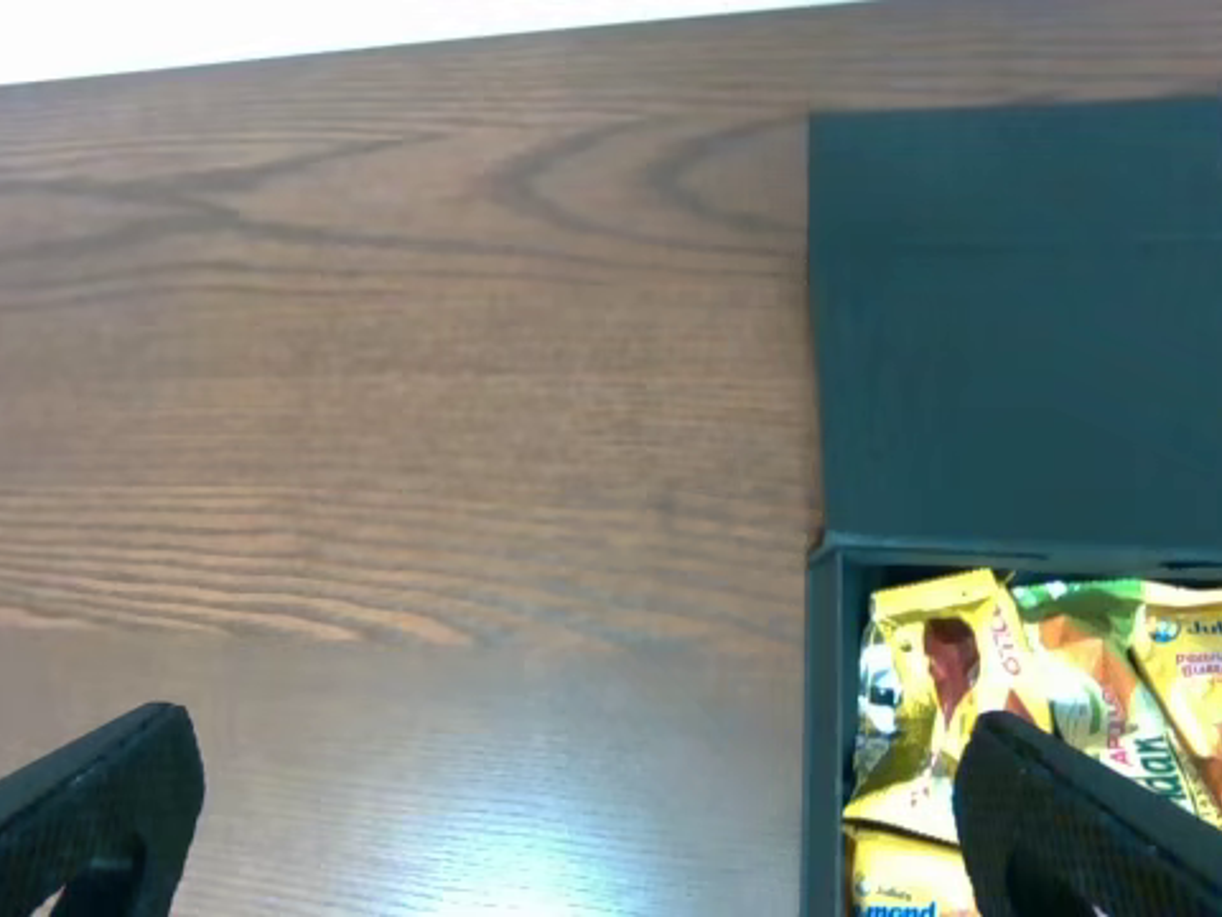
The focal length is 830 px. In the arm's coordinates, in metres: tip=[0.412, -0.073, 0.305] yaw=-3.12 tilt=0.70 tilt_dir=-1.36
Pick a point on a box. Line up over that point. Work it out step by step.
Box: pixel (1088, 424)
Spot straight below the gripper: (670, 677)
Offset right in the image ~ 0.173 m
Offset up in the image ~ 0.101 m
Image right, in the arm's axes = (cos(yaw), sin(yaw)) = (cos(-3.12), sin(-3.12)) = (-1.000, -0.022)
Image up, in the arm's axes = (-sin(yaw), cos(yaw)) = (0.022, -1.000)
Move = offset right * image right + offset up * image up = 0.173 * (-1.000, -0.022) + 0.101 * (0.022, -1.000) = (-0.171, -0.105) m
Goal = tip + move = (0.412, -0.073) + (-0.171, -0.105) = (0.241, -0.178) m
Length of the move = sqrt((-0.171)**2 + (-0.105)**2) = 0.201 m
Already lined up (within 0.02 m)? 0.201 >= 0.02, so no
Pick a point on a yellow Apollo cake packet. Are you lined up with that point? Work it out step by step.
Yellow Apollo cake packet: pixel (948, 666)
Spot straight below the gripper: (670, 677)
Offset right in the image ~ 0.113 m
Offset up in the image ~ 0.006 m
Image right, in the arm's axes = (cos(yaw), sin(yaw)) = (cos(-3.12), sin(-3.12)) = (-1.000, -0.022)
Image up, in the arm's axes = (-sin(yaw), cos(yaw)) = (0.022, -1.000)
Move = offset right * image right + offset up * image up = 0.113 * (-1.000, -0.022) + 0.006 * (0.022, -1.000) = (-0.113, -0.008) m
Goal = tip + move = (0.412, -0.073) + (-0.113, -0.008) = (0.299, -0.081) m
Length of the move = sqrt((-0.113)**2 + (-0.008)**2) = 0.113 m
Lined up (within 0.02 m)? 0.113 >= 0.02, so no
